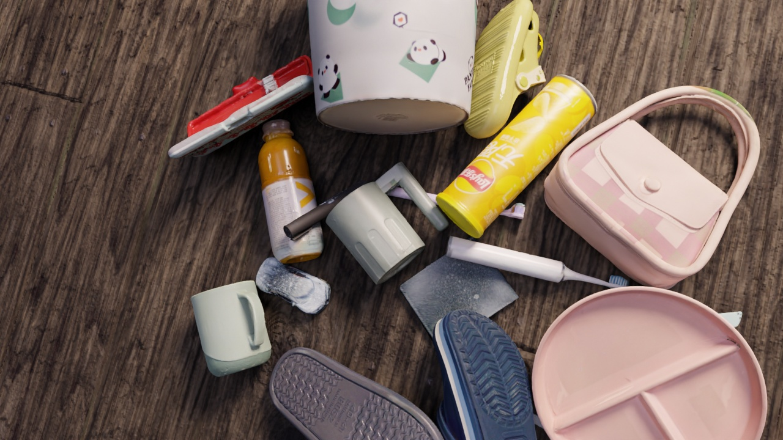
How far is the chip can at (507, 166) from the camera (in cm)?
67.4
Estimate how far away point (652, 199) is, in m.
0.61
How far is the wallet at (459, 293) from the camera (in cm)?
70.6
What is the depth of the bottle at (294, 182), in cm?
74.2
